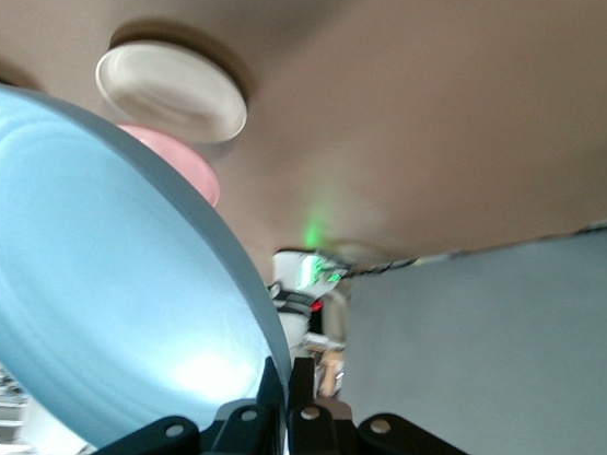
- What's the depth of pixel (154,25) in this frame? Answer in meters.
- 0.477 meters
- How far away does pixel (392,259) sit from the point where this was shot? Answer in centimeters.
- 113.5 centimeters
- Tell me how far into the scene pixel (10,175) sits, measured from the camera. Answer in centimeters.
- 17.0 centimeters
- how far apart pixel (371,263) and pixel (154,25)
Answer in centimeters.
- 85.3 centimeters
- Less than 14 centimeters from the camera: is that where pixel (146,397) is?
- No
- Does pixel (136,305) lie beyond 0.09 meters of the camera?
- Yes
